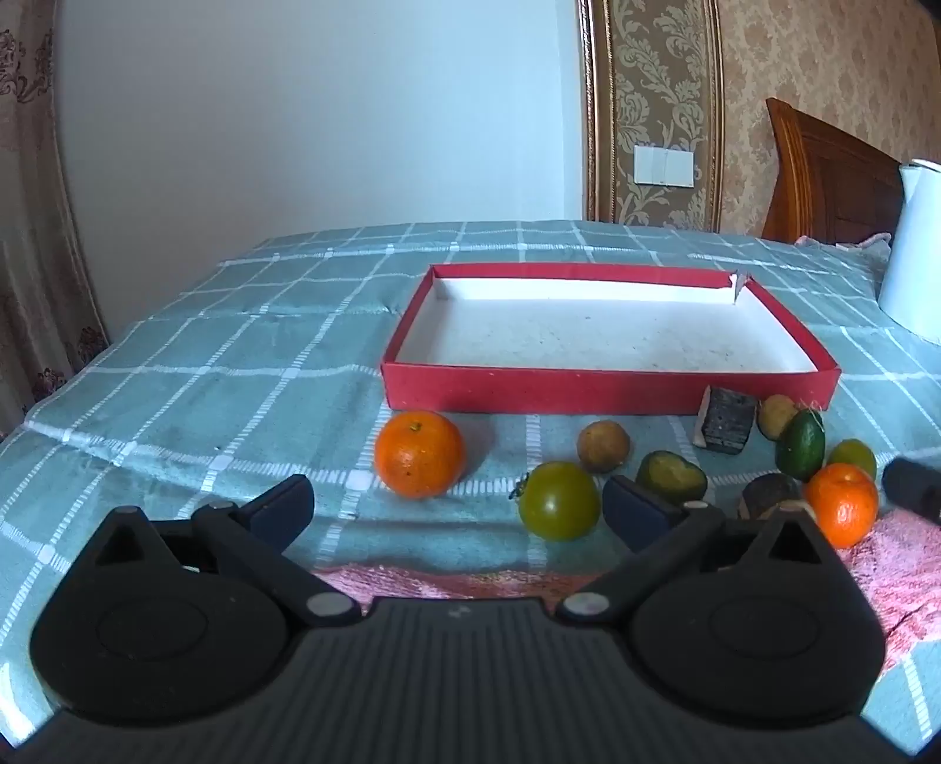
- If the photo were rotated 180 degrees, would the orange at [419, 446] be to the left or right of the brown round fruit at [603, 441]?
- right
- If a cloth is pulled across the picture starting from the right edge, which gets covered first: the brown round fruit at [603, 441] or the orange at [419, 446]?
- the brown round fruit
